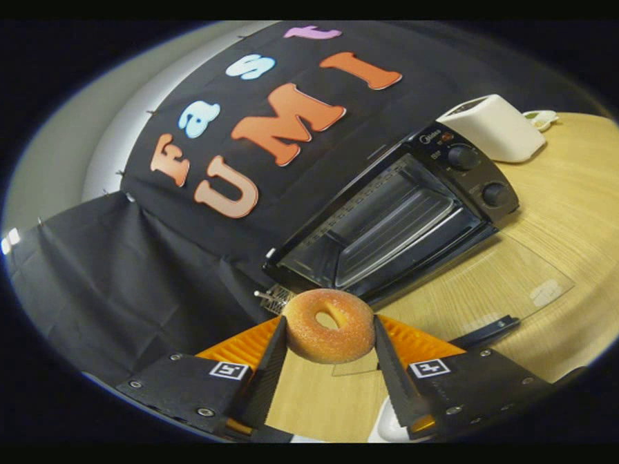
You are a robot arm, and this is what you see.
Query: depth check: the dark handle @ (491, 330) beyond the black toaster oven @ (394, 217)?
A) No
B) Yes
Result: A
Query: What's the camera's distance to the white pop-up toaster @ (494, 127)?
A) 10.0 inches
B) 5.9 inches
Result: A
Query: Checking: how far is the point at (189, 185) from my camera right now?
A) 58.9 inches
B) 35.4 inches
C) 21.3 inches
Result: B
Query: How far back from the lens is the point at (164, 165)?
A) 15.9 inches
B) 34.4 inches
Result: B
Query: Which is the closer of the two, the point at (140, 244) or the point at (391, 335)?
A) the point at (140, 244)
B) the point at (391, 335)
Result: B
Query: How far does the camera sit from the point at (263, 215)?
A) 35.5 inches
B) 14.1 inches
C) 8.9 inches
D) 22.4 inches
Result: A
